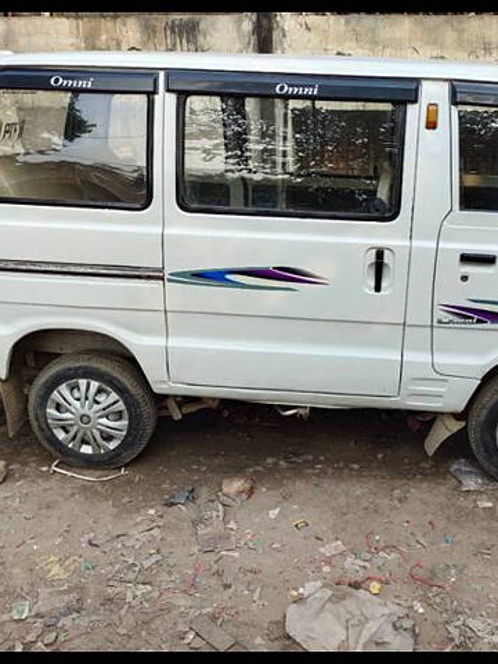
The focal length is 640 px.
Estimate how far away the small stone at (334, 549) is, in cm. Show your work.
Opposite edges: (320, 553), (344, 544)
Actual span ≈ 12.4 cm
Span in the image = √((344 - 320)² + (553 - 544)²) = 26 px
Distance = focal length × actual span / span in the image = 640 × 12.4 / 26 = 305.2 cm
